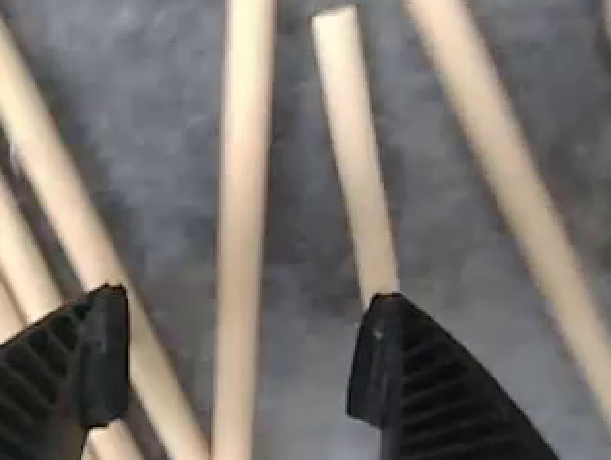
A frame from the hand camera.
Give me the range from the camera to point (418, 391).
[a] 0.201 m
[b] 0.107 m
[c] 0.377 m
[b] 0.107 m
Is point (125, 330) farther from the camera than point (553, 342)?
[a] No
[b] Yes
[a] No
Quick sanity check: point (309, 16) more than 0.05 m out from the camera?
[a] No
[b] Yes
[b] Yes
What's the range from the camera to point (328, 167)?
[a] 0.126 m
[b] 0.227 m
[a] 0.126 m
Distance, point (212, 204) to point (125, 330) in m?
0.024 m
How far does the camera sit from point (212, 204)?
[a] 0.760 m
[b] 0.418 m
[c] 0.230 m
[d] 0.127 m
[d] 0.127 m
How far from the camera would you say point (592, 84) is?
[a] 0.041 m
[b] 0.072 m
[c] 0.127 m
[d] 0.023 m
[c] 0.127 m
